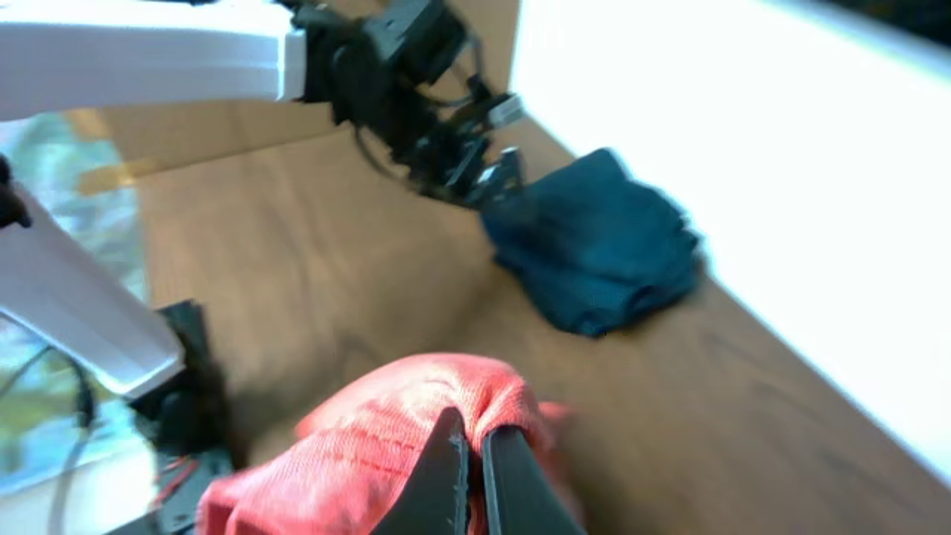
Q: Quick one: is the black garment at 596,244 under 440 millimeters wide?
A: yes
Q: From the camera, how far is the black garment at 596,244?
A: about 0.670 meters
